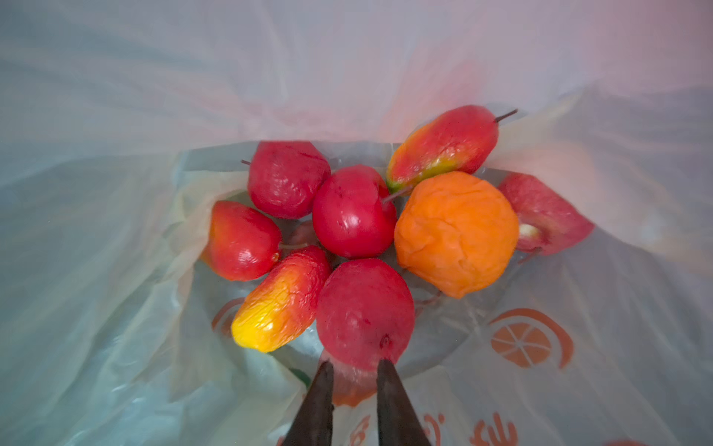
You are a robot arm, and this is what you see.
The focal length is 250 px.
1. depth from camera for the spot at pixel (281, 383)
0.169 m.
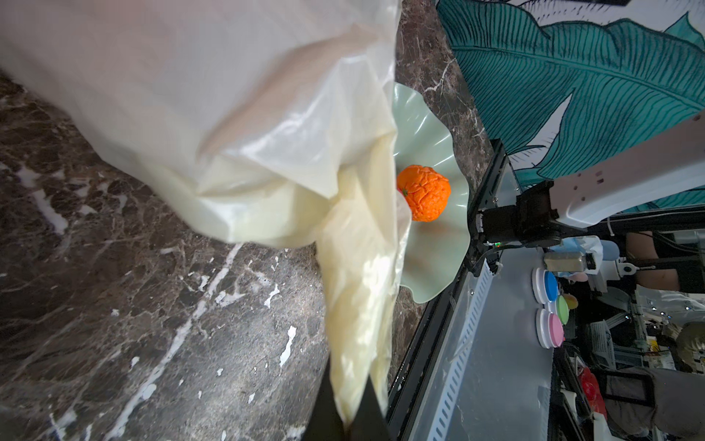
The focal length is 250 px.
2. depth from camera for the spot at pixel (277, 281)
0.220 m.
